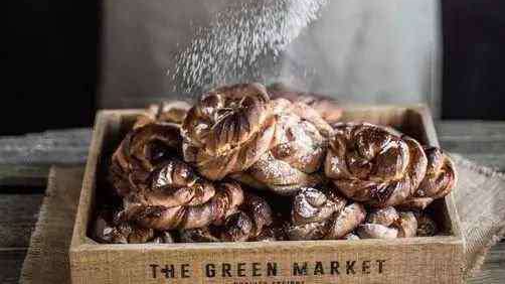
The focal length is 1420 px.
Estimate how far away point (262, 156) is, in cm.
123.5
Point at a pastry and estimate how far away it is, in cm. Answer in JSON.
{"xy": [181, 199], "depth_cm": 119.5}
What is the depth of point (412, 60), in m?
1.844
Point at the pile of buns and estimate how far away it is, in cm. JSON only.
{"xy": [268, 174], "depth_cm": 122.8}
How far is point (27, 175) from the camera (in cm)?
140.4
